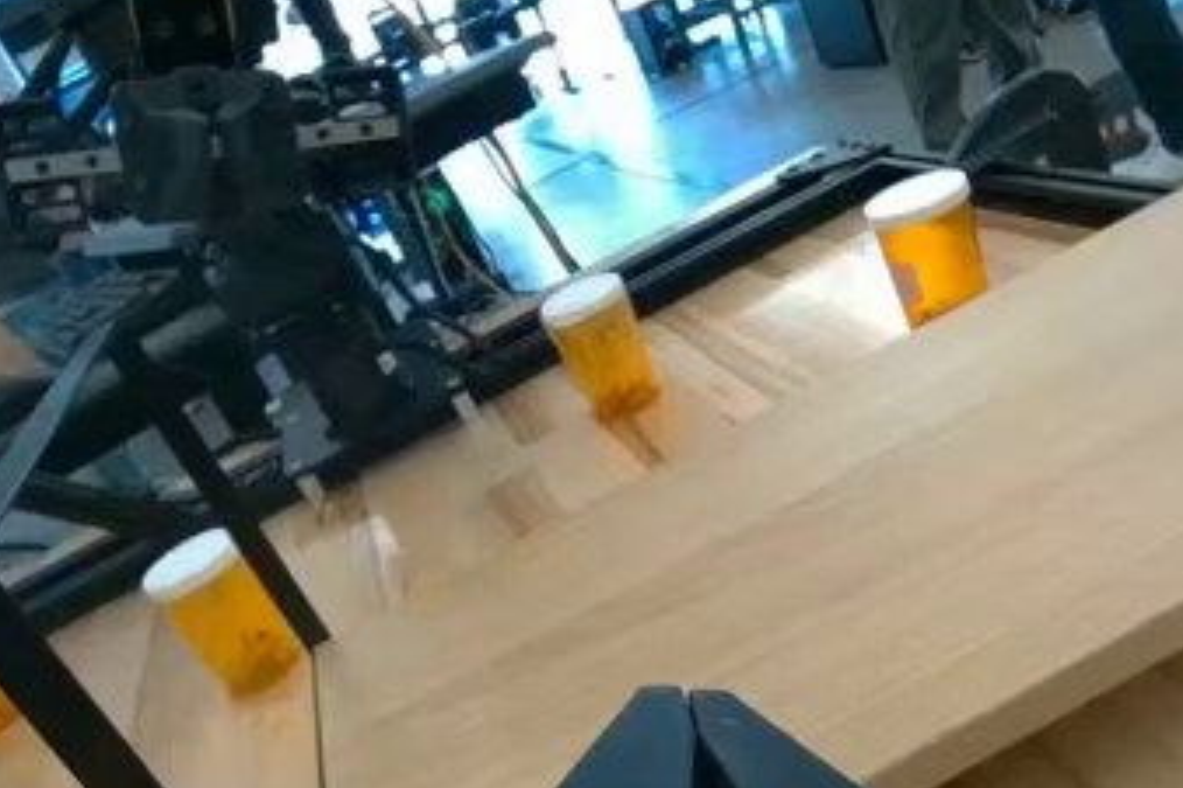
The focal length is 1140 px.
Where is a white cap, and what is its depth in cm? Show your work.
Position in the image: (918, 197)
Endpoints: (865, 216), (968, 182)
Span in the image = √((968 - 865)² + (216 - 182)²) = 108 px
Real span ≈ 4.6 cm
Distance from the camera = focal length · real span / span in the image = 1140 · 4.6 / 108 = 48.6 cm
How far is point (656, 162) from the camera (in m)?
4.75
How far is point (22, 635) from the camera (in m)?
0.20
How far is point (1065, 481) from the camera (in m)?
0.32
